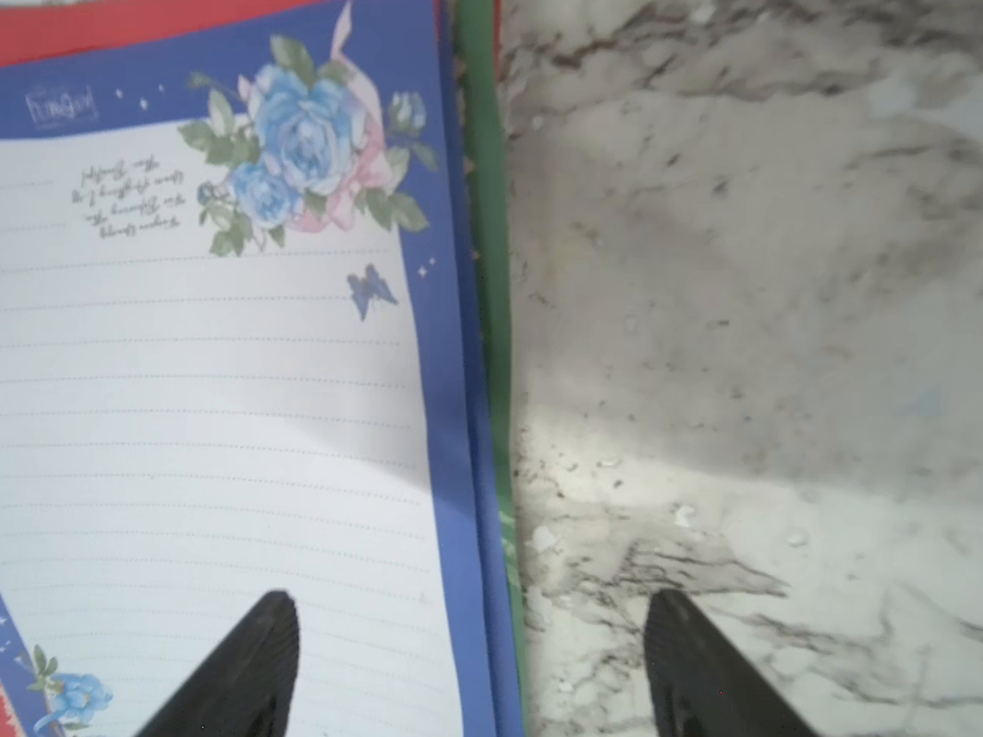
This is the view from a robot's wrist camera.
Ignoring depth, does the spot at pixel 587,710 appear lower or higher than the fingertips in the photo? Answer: lower
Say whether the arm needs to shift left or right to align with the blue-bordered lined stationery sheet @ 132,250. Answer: left
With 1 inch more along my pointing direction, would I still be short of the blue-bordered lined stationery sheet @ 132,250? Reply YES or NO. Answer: YES
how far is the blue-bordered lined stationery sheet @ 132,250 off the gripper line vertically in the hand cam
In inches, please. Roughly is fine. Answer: up: 2 inches
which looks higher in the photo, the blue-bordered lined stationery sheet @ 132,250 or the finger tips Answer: the blue-bordered lined stationery sheet @ 132,250
